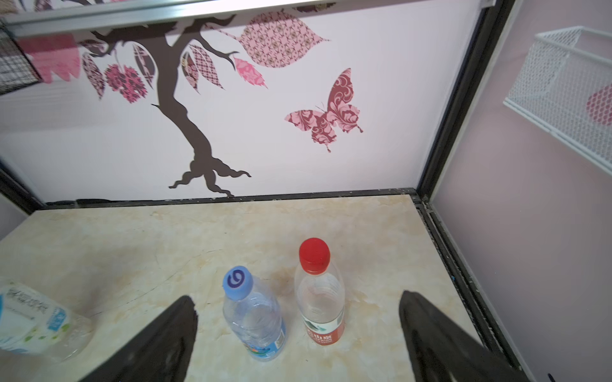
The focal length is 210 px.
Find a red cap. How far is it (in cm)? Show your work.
Position in the image: (315, 255)
Opposite edges: (299, 256), (330, 256)
Size in pixels = 330 - 299 = 31 px
Actual size: about 3.1 cm
Depth = focal length * actual size / size in pixels = 210 * 3.1 / 31 = 21.0 cm
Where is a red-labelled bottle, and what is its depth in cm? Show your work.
Position in the image: (319, 307)
Opposite edges: (294, 293), (345, 290)
Size in pixels = sqrt((345 - 294)^2 + (293 - 290)^2) = 51 px
Actual size: about 6.2 cm
Depth = focal length * actual size / size in pixels = 210 * 6.2 / 51 = 25.5 cm
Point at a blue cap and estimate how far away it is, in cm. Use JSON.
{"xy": [237, 282], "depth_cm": 23.7}
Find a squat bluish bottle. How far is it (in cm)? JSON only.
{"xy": [255, 321], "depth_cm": 25.5}
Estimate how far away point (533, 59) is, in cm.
29.3
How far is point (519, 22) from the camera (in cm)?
33.6
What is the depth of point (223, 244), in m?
0.507
